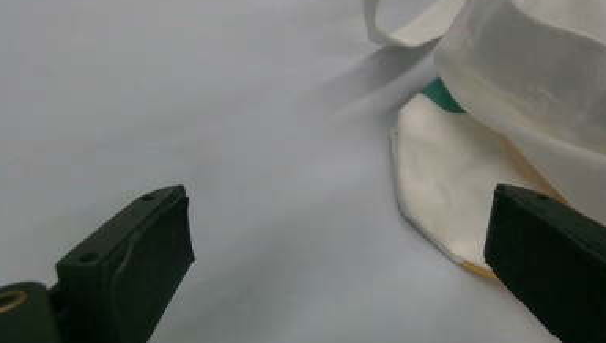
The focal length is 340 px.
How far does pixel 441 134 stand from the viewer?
0.579 ft

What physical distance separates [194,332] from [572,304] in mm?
121

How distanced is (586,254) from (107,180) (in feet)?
0.558

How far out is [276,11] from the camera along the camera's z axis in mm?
226

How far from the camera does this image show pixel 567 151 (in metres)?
0.130

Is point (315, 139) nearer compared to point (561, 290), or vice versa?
point (561, 290)

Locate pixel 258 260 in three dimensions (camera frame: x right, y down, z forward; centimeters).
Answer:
(-1.9, 3.9, 14.8)

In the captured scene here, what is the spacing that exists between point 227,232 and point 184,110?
0.232 ft

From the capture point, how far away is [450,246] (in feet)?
0.508

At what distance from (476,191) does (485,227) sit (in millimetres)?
18

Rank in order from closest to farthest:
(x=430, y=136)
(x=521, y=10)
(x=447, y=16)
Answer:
(x=521, y=10) → (x=430, y=136) → (x=447, y=16)

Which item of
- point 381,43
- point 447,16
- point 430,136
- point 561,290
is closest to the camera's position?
point 561,290

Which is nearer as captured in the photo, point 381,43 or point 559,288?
point 559,288

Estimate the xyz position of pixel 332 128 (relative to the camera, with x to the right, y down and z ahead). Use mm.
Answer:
(16, -23, 187)

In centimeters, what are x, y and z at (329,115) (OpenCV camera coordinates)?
(1.5, -3.1, 19.1)

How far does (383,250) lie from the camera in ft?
0.516

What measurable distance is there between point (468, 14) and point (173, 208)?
0.145 meters

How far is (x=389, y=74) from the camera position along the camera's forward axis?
21.2cm

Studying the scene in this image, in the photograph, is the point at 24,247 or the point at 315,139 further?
the point at 315,139

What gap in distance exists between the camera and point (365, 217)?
0.538ft

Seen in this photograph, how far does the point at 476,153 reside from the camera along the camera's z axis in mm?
173

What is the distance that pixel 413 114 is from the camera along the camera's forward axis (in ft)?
0.585

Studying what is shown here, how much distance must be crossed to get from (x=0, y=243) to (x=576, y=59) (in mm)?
226
